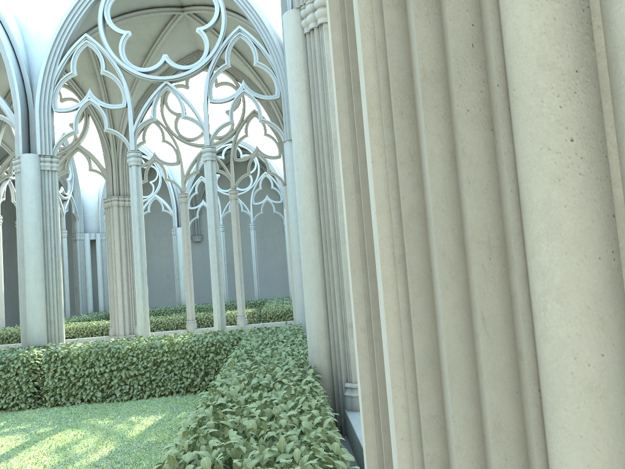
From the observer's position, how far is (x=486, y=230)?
32.2 inches

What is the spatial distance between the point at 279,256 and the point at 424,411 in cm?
2578

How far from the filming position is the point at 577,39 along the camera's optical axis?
2.42 ft

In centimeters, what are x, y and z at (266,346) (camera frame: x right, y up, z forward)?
(-56, -136, 659)

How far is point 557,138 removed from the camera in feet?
2.42

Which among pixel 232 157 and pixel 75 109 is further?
pixel 232 157

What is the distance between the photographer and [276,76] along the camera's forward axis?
31.2ft

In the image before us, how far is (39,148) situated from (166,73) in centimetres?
580

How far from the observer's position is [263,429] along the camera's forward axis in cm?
283

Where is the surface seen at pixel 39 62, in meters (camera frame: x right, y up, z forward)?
(-4.87, 3.07, 9.66)

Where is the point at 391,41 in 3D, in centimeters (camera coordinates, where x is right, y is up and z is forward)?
(13, 32, 91)

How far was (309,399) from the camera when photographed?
352 centimetres

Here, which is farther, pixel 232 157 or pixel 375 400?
pixel 232 157

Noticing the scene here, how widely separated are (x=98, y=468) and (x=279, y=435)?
2.95 m

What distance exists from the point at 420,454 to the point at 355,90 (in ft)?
2.76

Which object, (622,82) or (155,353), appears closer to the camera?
(622,82)

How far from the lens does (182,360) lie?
803 cm

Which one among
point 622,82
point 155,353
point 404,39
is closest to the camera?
point 622,82

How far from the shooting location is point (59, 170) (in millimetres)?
13898

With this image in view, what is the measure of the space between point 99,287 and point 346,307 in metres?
19.4

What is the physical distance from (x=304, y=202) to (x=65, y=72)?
10.7 metres

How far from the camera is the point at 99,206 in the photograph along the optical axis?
2230cm

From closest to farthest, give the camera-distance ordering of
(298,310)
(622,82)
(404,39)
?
(622,82)
(404,39)
(298,310)
